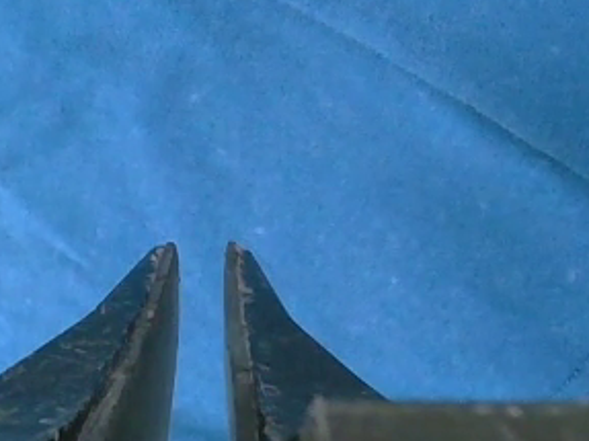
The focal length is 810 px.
I want to know how far the point at <87, 325> is from the camera.
[A] 0.06 m [B] 0.10 m

B

Less than 0.09 m between the lens and the point at <571, 212>?
[A] No [B] Yes

A

Does the point at <542, 300> appear deeper in the image than the point at <516, 419>?
[A] Yes [B] No

A

Please tell me the depth of the point at <493, 245> as seen from the camera.
[A] 0.11 m [B] 0.21 m [C] 0.42 m

B

How far is the point at <571, 212> located from the point at <542, 300>?
[A] 0.06 m [B] 0.04 m [C] 0.08 m [D] 0.03 m

D

how far between the point at <516, 419> and the point at <148, 222>
[A] 0.10 m [B] 0.22 m

B

distance from camera to the point at <148, 222>?
[A] 0.05 m [B] 0.12 m [C] 0.24 m

C

